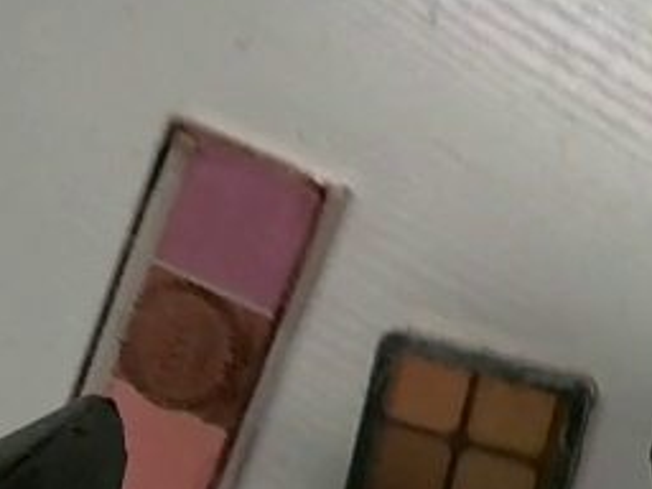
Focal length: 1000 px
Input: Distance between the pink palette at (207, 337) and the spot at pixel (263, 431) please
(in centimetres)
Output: 2.8
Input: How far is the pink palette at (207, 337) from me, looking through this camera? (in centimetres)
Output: 24.9
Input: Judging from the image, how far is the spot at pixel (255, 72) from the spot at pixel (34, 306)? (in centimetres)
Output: 8.6
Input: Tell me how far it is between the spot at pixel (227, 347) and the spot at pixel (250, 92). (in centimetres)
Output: 6.3
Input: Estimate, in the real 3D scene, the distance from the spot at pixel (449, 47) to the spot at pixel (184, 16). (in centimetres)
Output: 6.7
